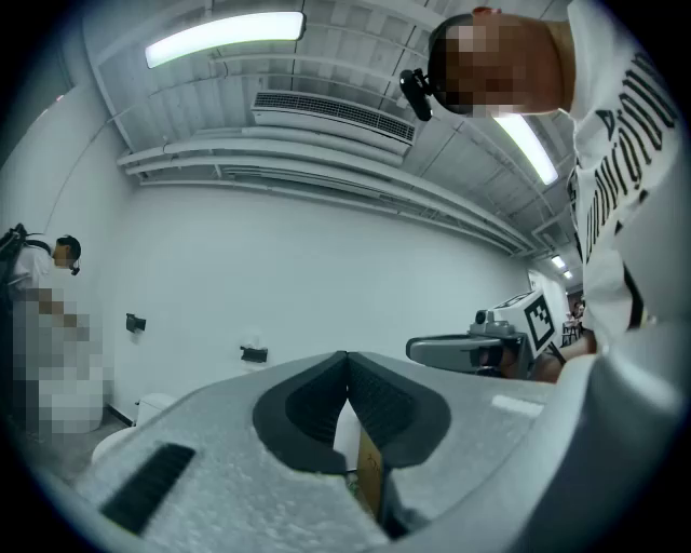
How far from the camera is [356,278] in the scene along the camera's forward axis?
1.371 meters

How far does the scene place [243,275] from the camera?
45.96 inches

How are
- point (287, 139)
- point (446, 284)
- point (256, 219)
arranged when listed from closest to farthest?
point (287, 139) < point (256, 219) < point (446, 284)

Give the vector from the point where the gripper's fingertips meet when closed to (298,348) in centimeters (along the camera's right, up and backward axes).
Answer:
(-34.9, -47.7, -98.5)

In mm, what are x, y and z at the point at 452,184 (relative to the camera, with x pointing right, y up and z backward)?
(1238, 1052, -1540)

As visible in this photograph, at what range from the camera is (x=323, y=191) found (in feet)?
5.154

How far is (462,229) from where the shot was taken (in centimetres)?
167.2

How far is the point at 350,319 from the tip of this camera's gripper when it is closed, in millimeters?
1176

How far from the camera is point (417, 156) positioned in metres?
1.318

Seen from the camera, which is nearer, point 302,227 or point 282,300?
point 282,300

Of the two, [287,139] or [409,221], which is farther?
[409,221]

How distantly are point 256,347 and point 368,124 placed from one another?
1.802m

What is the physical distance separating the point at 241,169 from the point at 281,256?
997 mm

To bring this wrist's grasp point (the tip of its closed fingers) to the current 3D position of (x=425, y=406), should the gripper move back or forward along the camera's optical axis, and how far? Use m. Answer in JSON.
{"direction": "back", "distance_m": 0.058}

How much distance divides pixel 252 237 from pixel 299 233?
16.45 inches

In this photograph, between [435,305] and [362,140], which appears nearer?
[362,140]

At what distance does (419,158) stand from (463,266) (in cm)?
132.2

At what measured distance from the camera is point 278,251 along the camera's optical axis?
129.4 cm

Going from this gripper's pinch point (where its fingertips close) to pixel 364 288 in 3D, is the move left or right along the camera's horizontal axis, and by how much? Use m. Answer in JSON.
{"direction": "right", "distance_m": 0.149}

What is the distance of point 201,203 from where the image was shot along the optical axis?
1.256 metres

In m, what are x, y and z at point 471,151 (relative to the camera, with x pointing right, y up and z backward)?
(1.222, 1.203, -1.120)

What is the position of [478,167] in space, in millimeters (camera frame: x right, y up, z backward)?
(1414, 1140, -1254)

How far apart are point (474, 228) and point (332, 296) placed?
6.623ft

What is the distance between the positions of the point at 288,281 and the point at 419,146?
1.703 metres

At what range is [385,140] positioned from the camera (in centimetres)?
104.1

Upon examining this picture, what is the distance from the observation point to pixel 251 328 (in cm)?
106.1

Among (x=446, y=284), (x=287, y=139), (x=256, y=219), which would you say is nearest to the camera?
(x=287, y=139)
